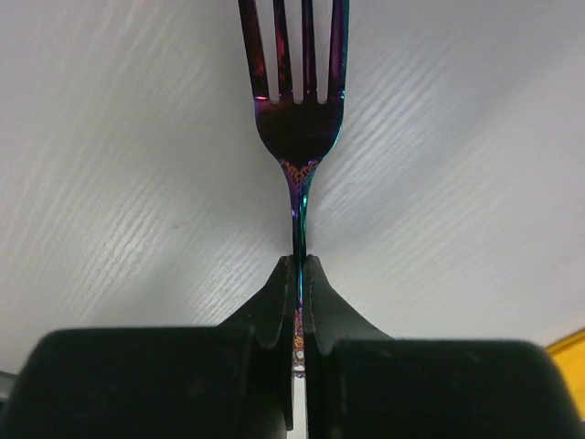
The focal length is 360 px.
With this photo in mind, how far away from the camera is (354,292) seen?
172 millimetres

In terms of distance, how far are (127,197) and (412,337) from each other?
12.4cm

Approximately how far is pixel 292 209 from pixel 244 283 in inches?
2.14

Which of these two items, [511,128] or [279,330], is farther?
[511,128]

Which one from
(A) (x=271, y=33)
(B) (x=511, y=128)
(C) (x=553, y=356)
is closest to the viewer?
(A) (x=271, y=33)

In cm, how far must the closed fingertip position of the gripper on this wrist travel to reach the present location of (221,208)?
4.0

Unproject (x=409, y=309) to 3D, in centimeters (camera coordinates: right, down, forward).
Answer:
(5.8, 4.6, 18.2)

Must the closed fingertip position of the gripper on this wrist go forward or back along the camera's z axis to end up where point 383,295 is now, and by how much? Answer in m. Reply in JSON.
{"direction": "forward", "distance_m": 0.025}

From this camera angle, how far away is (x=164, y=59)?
10.2cm

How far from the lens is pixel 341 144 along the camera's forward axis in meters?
0.12

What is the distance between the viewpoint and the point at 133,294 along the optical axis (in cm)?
16.6

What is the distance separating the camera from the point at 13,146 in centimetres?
11.6

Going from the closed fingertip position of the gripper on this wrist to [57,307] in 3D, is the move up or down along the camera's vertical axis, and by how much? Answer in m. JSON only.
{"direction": "down", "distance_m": 0.023}

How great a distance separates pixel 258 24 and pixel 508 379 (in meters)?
0.10

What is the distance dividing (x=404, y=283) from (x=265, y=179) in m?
0.09

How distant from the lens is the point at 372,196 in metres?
0.14

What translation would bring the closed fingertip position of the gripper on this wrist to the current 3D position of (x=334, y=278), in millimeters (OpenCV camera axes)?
(16, 8, 16)

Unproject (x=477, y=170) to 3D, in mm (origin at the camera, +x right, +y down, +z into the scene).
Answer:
(67, -18, 131)

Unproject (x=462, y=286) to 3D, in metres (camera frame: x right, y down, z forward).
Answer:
(0.081, 0.032, 0.173)

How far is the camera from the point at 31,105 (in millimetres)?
108

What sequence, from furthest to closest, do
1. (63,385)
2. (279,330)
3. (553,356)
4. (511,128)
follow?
(553,356)
(511,128)
(279,330)
(63,385)

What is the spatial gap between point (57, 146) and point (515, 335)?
0.783 feet

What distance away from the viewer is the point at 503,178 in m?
0.13

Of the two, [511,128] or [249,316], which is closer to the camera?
[249,316]

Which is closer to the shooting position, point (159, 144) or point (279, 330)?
point (279, 330)

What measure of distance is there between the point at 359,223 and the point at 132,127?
3.53 inches

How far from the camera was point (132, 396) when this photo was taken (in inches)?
1.19
